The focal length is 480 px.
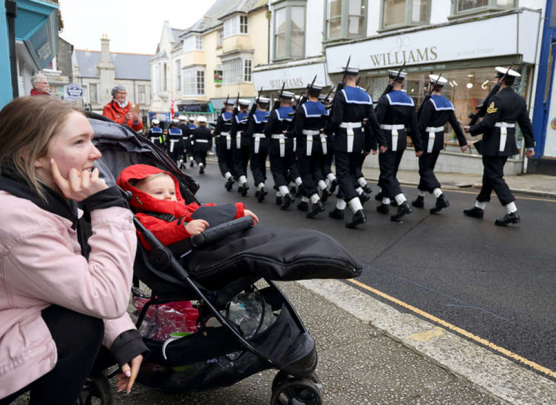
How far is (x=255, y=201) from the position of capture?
33.6 ft

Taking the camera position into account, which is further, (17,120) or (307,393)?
(307,393)

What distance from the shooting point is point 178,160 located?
1942 centimetres

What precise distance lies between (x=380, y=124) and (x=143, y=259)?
6.54 meters

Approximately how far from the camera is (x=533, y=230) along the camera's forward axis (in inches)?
272

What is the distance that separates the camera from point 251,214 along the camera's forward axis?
103 inches

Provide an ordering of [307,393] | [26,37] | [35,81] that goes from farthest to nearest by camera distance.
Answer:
[26,37] → [35,81] → [307,393]

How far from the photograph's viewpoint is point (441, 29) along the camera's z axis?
14.8 meters

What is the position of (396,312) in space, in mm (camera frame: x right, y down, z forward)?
(893, 832, 3605)

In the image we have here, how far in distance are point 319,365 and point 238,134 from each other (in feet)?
29.6

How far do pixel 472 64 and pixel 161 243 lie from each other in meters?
14.3

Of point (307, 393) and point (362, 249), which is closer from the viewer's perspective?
point (307, 393)

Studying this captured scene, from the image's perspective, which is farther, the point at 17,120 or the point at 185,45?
the point at 185,45

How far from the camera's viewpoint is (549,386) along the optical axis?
2611mm

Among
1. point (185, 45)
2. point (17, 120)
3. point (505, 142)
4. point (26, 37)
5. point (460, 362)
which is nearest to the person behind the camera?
point (17, 120)

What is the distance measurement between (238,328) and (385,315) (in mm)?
1568

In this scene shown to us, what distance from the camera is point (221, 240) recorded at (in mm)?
2391

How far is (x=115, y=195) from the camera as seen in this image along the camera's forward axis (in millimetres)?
1821

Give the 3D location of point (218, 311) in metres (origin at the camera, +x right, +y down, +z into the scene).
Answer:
(-0.28, 0.51, 2.23)

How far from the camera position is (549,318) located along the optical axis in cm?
379

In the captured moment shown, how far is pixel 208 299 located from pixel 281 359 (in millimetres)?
448

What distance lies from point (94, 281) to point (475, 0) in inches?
605

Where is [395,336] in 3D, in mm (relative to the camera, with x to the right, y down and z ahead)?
(778, 891, 3174)
